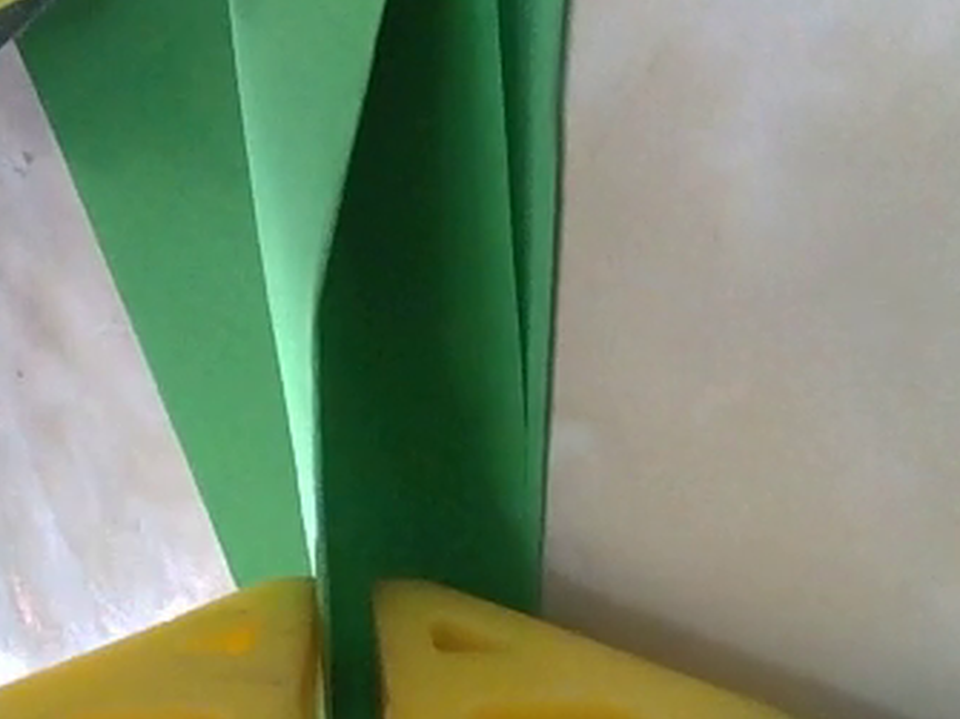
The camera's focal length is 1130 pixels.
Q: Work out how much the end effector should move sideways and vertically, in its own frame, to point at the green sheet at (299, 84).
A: 0.4 cm left; 4.2 cm up
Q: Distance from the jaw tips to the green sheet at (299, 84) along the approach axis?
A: approx. 1.8 cm
